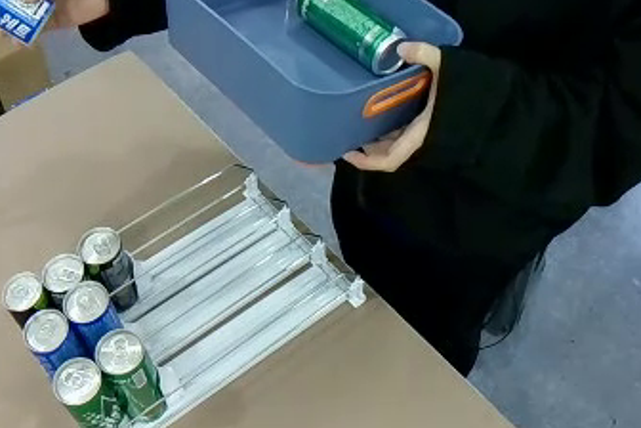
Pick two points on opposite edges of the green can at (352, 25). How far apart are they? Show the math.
True size ~ 5.1 cm
Opposite edges: (338, 45), (366, 6)
Size in the image = sqrt((366 - 338)**2 + (45 - 6)**2) = 48 px
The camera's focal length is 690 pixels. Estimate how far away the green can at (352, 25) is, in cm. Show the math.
Distance from the camera = focal length * true size / size in the image = 690 * 5.1 / 48 = 73.3 cm
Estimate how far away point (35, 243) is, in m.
0.873
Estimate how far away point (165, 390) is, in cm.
76.4
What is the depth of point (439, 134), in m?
0.621
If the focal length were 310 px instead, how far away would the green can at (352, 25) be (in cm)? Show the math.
Distance from the camera = focal length * true size / size in the image = 310 * 5.1 / 48 = 32.9 cm
